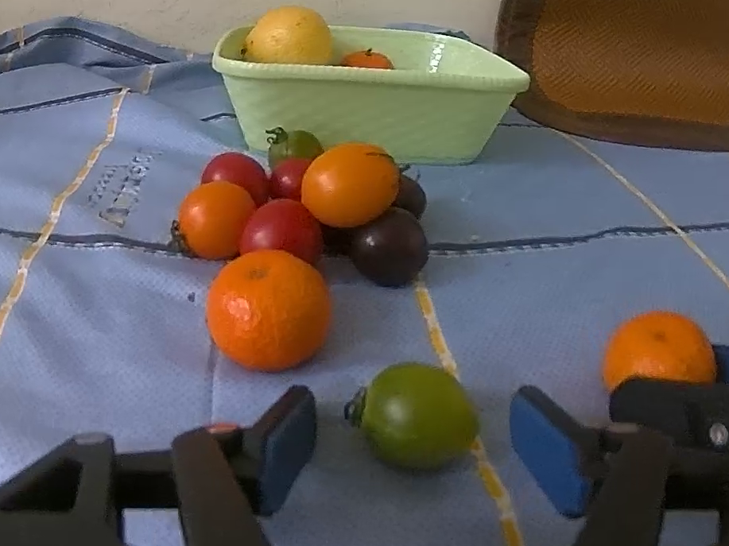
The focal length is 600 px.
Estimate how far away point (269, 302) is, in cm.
16.8
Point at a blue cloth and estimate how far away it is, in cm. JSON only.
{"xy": [9, 352], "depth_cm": 16.1}
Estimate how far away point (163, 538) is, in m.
0.122
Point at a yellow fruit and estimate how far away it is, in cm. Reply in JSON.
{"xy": [290, 36], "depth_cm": 35.5}
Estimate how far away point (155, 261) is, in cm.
21.5
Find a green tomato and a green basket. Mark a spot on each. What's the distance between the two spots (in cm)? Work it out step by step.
Green tomato: pixel (417, 416), depth ~ 14.6 cm
Green basket: pixel (374, 113), depth ~ 29.6 cm
Difference across the image ~ 11.7 cm
Depth difference = 29.6 - 14.6 = 15.0 cm
Straight-line distance = sqrt(difference across the image**2 + depth difference**2) = sqrt(11.7**2 + 15.0**2) = 19.0 cm
